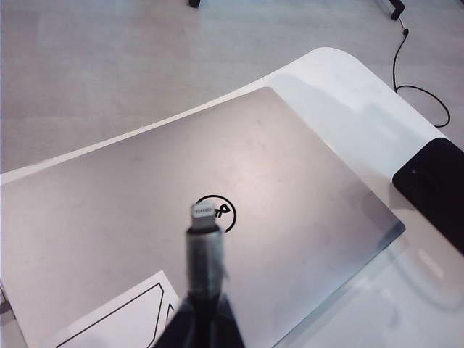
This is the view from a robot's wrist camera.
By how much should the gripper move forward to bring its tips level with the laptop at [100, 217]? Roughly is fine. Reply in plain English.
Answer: That'd be 157 mm.
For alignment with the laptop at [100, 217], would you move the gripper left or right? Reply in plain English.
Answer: Left, no doubt.
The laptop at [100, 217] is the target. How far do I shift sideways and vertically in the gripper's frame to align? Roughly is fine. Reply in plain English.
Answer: Go 107 mm left and 85 mm down.
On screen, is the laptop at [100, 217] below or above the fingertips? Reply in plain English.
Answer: The laptop at [100, 217] appears above the fingertips in the photo.
